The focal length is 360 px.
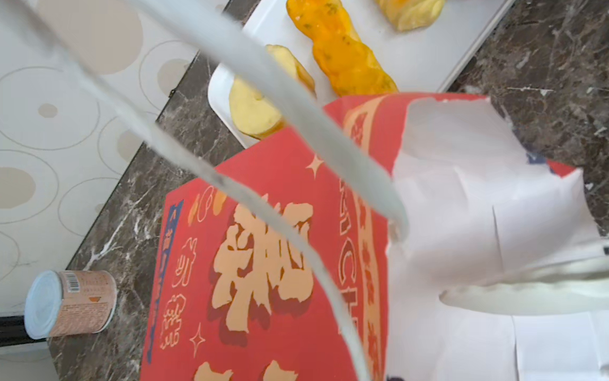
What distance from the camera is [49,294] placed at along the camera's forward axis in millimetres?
495

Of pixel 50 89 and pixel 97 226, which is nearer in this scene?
pixel 50 89

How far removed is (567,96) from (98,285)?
0.561 metres

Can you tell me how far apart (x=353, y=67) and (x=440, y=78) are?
81 mm

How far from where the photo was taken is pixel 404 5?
1.003ft

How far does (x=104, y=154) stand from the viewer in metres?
0.587

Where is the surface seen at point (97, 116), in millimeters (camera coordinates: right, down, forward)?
(-270, -93, 555)

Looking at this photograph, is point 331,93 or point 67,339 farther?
point 67,339

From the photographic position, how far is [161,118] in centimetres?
55.2

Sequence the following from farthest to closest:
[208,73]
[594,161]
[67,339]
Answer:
[67,339], [208,73], [594,161]

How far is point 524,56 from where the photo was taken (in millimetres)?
266

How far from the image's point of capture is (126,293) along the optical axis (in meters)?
0.516

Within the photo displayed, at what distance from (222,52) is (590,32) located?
300mm

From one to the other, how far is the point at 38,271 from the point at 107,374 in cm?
22.3

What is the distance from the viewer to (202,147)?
0.486 meters

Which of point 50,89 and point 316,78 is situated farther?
point 50,89

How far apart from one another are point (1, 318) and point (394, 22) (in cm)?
68.8

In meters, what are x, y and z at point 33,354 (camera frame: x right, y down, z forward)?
(-0.407, 0.239, 0.654)

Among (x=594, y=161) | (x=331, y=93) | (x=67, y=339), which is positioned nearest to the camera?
(x=594, y=161)

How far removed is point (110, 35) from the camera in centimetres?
51.3

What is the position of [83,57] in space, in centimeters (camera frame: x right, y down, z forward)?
(-26.3, -15.4, 51.1)

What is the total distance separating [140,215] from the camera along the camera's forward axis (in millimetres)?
533

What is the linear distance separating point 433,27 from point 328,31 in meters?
0.103
